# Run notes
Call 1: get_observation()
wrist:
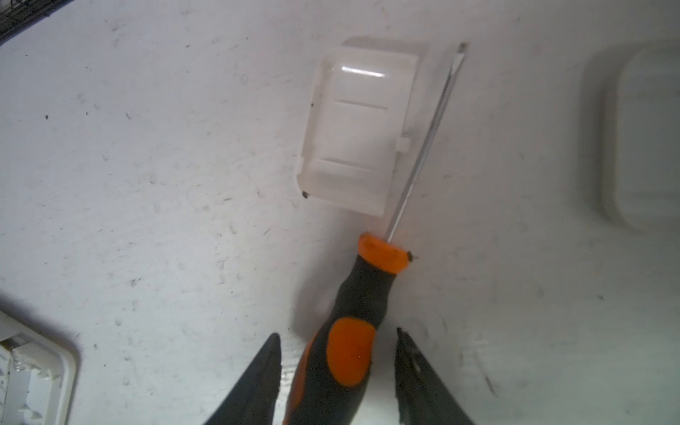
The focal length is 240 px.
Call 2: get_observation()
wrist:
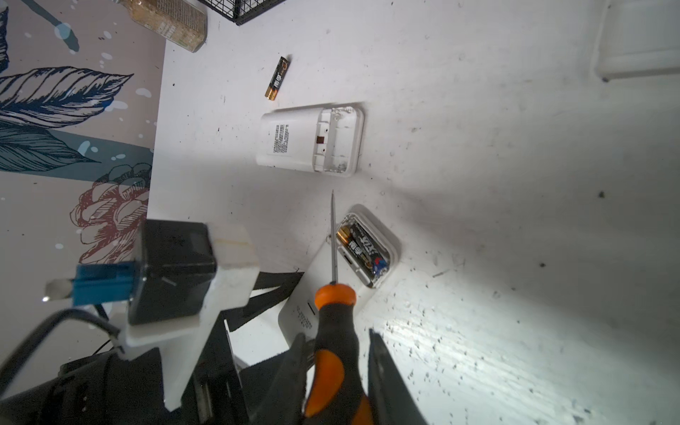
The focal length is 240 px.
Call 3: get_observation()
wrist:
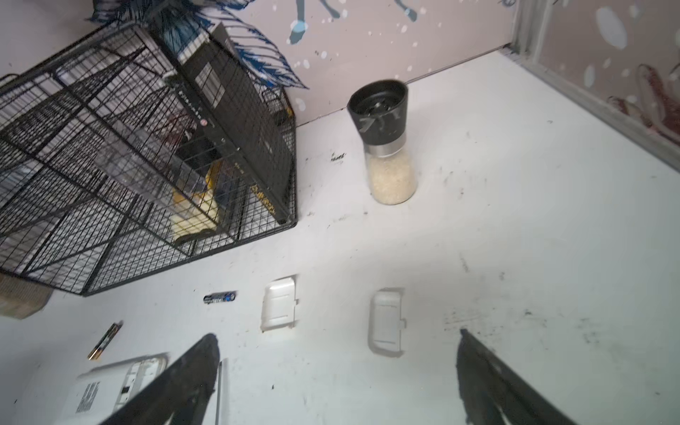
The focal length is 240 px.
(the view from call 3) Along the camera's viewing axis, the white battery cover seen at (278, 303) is 28.5 cm out.
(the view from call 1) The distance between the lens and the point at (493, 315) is 9.0 cm.
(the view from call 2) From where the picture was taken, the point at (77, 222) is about 48.8 cm away.
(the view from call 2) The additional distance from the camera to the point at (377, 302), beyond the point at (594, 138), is 6.6 cm.
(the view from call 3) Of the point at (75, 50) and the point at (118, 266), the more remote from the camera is the point at (118, 266).
